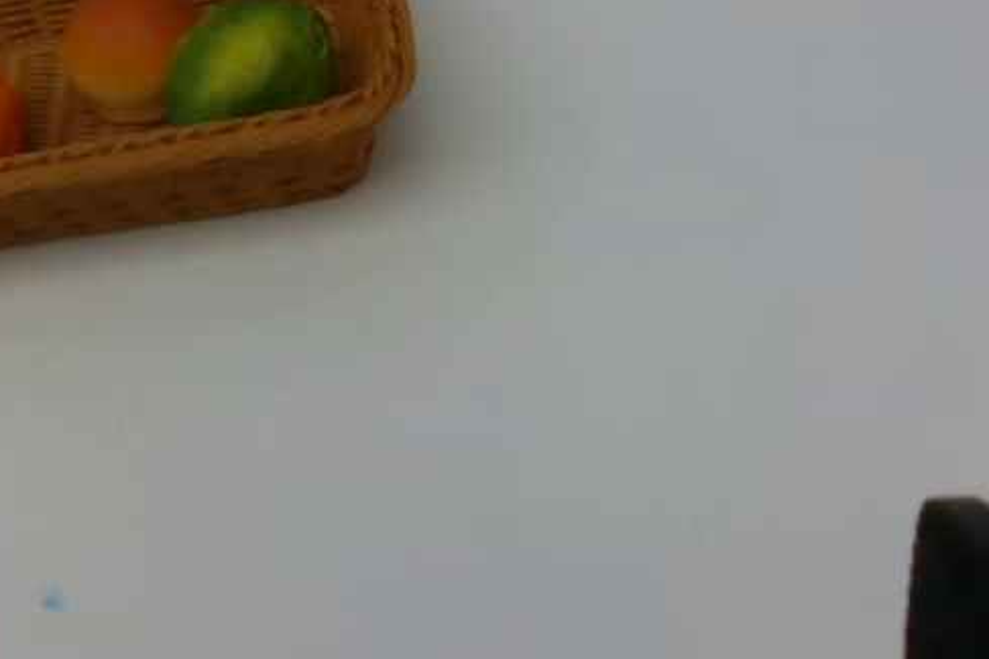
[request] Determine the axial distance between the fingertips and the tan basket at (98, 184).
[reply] 14.1in.
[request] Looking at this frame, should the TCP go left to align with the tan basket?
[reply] Yes.
